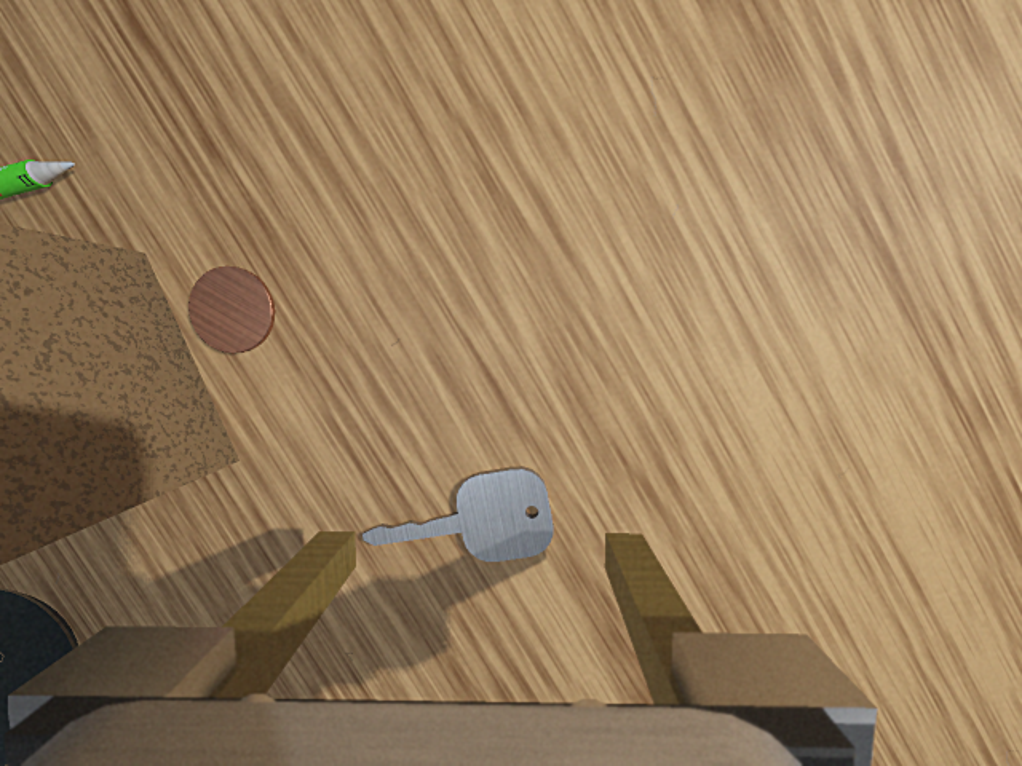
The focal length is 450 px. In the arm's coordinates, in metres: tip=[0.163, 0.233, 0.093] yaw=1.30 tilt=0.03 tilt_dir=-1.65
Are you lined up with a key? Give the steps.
Key: at (487, 517)
Where the gripper would land: (489, 511)
Error right in the picture ~ 0.000 m
Error up in the picture ~ -0.002 m
Picture right, in the arm's axes = (cos(yaw), sin(yaw)) = (cos(1.30), sin(1.30)) = (0.267, 0.964)
Picture up, in the arm's axes = (-sin(yaw), cos(yaw)) = (-0.964, 0.267)
Move = error right * picture right + error up * picture up = 0.000 * (0.267, 0.964) + (-0.002) * (-0.964, 0.267) = (0.002, -0.001) m
Target = tip + move = (0.163, 0.233) + (0.002, -0.001) = (0.165, 0.232) m
Distance to move = sqrt(0.002**2 + (-0.001)**2) = 0.002 m
Lined up (within 0.02 m)? 0.002 < 0.02, so yes
